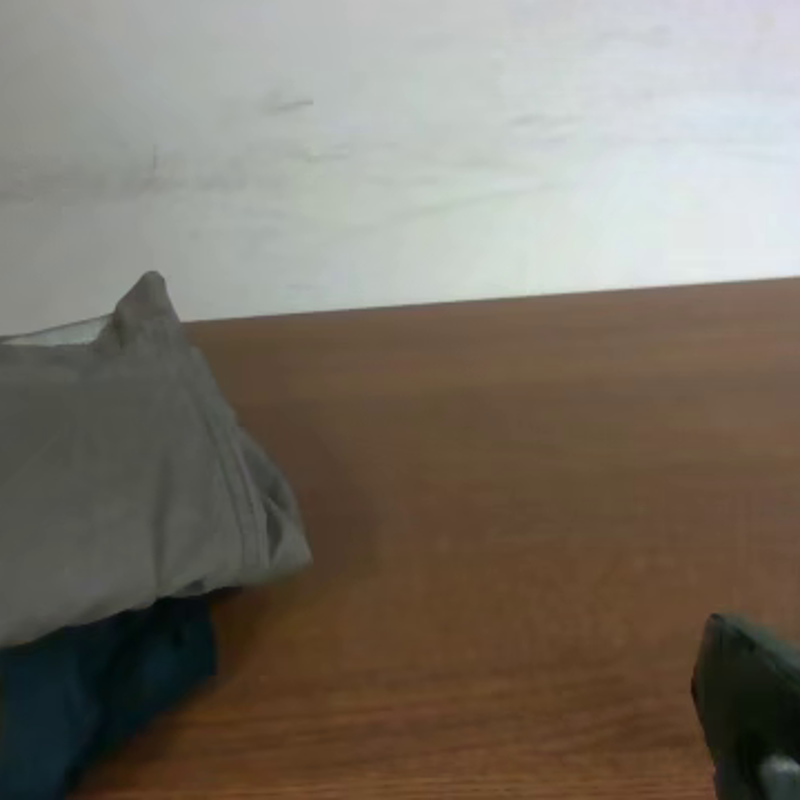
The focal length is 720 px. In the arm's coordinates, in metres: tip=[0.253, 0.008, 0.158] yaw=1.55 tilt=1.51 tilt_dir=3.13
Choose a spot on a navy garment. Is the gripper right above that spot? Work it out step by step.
Navy garment: pixel (110, 670)
Where the gripper would land: below the image
Gap right in the image ~ -0.100 m
Gap up in the image ~ 0.118 m
Image right, in the arm's axes = (cos(yaw), sin(yaw)) = (cos(1.55), sin(1.55)) = (0.021, 1.000)
Image up, in the arm's axes = (-sin(yaw), cos(yaw)) = (-1.000, 0.021)
Move = gap right * image right + gap up * image up = -0.100 * (0.021, 1.000) + 0.118 * (-1.000, 0.021) = (-0.120, -0.098) m
New position = tip + move = (0.253, 0.008) + (-0.120, -0.098) = (0.133, -0.090) m
Distance to move = sqrt((-0.120)**2 + (-0.098)**2) = 0.155 m
Lined up (within 0.02 m)? 0.155 >= 0.02, so no
